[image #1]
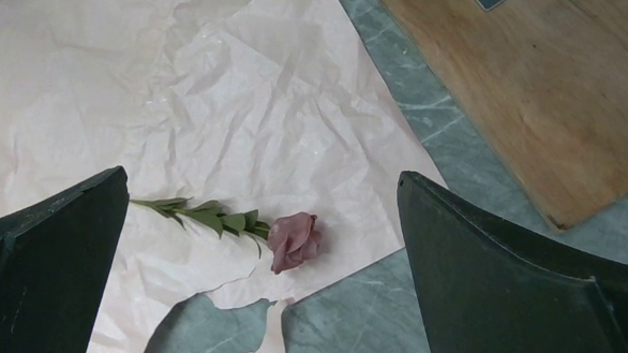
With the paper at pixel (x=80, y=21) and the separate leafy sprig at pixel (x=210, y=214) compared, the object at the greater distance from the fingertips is the paper.
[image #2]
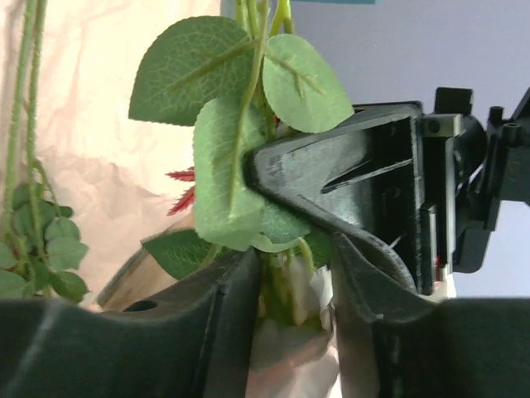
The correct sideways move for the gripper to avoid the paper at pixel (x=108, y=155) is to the right.
